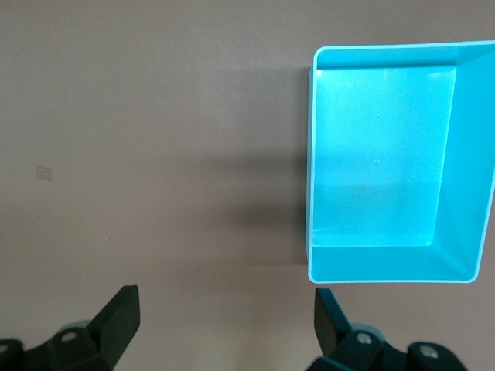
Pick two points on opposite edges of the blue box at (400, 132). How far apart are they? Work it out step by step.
Physical span ≈ 31.7 cm
Edges: (400, 45), (400, 281)
Span in pixels = 281 − 45 = 236 px
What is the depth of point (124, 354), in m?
0.611
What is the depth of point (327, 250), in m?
0.512
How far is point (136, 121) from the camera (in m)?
0.489
